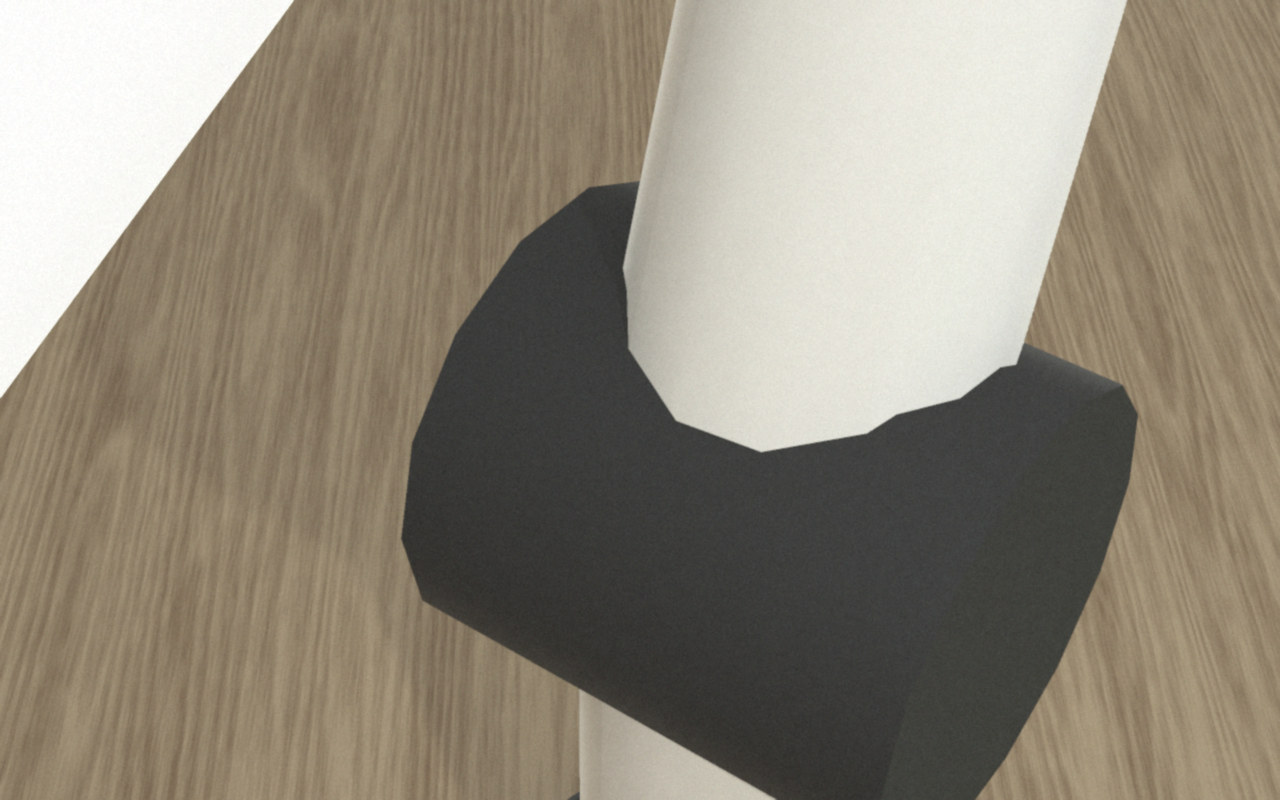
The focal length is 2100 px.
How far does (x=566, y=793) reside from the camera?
63.8cm

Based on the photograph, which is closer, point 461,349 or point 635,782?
point 461,349

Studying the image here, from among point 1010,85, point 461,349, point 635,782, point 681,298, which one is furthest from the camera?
point 635,782

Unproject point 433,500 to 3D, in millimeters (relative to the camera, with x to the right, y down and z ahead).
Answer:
(-42, 20, 428)

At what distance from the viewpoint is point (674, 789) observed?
1.489ft

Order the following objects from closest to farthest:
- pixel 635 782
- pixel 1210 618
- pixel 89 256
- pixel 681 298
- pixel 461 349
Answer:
pixel 89 256 < pixel 681 298 < pixel 461 349 < pixel 635 782 < pixel 1210 618

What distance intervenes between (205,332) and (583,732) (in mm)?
360

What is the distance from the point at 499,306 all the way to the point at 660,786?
4.41 inches

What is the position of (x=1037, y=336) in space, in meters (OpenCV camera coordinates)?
(0.152, -0.024, 0.803)

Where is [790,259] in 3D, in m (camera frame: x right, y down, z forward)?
(0.027, -0.025, 0.378)

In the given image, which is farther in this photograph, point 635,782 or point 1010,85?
point 635,782

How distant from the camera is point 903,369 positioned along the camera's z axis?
1.271ft

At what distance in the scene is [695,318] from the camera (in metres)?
0.393

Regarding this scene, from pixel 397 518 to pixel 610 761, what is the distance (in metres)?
0.271

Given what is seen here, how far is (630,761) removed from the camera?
46.0 cm

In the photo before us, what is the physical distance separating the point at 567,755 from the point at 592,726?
179 millimetres

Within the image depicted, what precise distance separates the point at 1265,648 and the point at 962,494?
34.4 cm

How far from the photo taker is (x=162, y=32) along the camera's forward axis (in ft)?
0.494

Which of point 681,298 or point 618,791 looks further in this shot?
point 618,791

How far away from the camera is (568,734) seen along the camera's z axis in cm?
65.5

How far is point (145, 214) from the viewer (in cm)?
85.1

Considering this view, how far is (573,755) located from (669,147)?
302 mm

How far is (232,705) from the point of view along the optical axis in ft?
2.169
